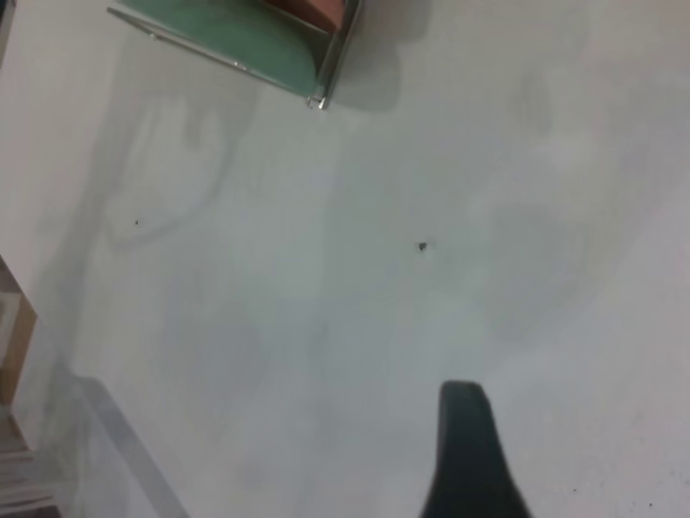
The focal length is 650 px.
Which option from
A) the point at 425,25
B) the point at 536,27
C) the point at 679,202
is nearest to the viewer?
the point at 679,202

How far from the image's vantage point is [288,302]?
0.39 metres

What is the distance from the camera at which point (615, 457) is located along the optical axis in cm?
24.8

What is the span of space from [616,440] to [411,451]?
0.10 m

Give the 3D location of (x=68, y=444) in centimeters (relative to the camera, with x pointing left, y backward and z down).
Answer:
(58.4, -142.9, 38.8)

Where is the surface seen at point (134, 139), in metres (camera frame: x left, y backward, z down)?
(0.167, -0.537, -0.102)

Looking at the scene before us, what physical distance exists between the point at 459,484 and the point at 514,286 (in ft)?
0.66

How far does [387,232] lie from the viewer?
335 mm

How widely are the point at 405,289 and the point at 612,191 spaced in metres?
0.11

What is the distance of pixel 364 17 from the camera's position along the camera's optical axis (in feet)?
1.18

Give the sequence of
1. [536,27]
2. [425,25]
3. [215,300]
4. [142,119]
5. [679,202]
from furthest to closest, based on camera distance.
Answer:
1. [142,119]
2. [215,300]
3. [425,25]
4. [536,27]
5. [679,202]

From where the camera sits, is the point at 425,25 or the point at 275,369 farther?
the point at 275,369

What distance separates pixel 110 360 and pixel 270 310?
0.20 meters

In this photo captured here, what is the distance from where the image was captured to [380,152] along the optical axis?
34.4 cm

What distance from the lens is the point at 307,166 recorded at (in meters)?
0.38

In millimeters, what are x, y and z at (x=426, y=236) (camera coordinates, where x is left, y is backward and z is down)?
(-42, -318, -13)

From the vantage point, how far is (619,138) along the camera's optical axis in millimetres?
256

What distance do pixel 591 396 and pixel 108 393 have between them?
1.309 ft

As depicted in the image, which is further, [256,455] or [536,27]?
[256,455]

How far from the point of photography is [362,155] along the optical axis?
0.35 meters

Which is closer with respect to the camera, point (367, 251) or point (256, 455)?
point (367, 251)

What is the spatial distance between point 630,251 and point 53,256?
0.54 metres

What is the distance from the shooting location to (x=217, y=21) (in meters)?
0.30
